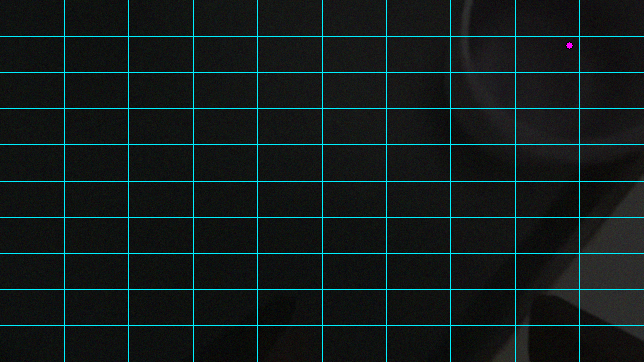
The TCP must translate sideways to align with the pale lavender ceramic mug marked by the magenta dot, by 0.095 m to the right.
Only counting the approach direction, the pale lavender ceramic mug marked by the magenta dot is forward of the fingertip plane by 0.226 m.
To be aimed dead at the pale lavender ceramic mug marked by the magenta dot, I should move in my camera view up.
